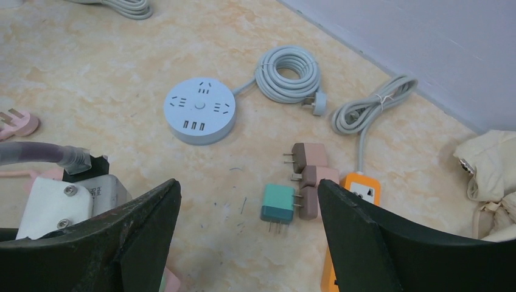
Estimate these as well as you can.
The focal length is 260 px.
Suppose the frame gets spun around a half turn. Would the pink plug located at (22, 123) then be to the right or left of the teal plug located at (276, 213)?
Answer:
right
From the middle of the image, which direction, right or left, should a sideways sweep go so that it reaches the border having never met the orange power strip?
Answer:
left
In the picture, if the orange power strip slid a little to the left, would the sideways gap between the orange power strip and the teal plug located at (276, 213) widen?
Answer:
no
Which way should the camera pan to push the pink plug located at (22, 123) further from the centre of the view, left or right?
Answer:
right
